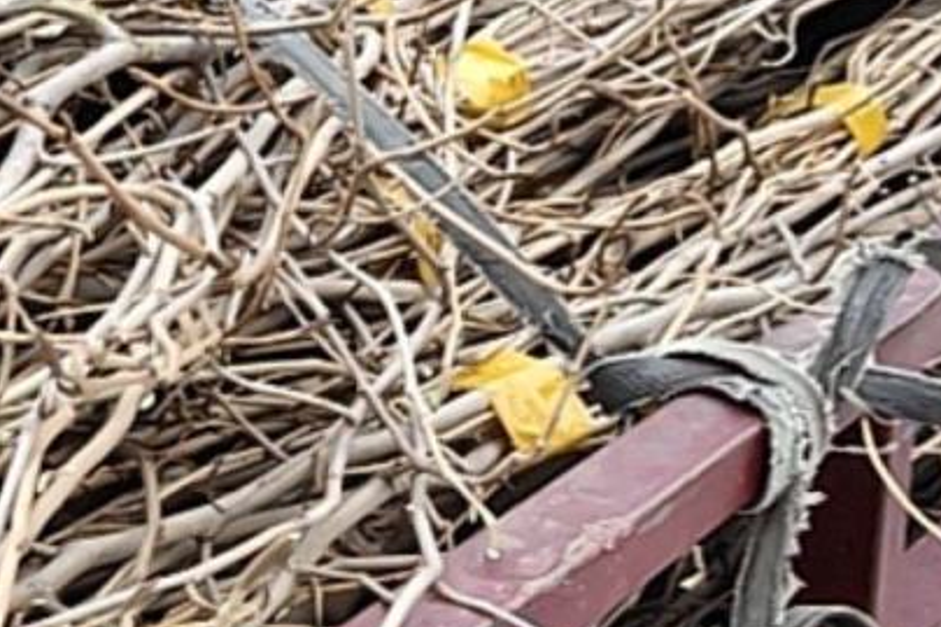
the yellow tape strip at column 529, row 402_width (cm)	5.8
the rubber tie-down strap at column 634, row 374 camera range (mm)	2556
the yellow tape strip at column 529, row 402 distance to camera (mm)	2562
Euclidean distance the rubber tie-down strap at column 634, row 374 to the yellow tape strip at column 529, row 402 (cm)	7.3
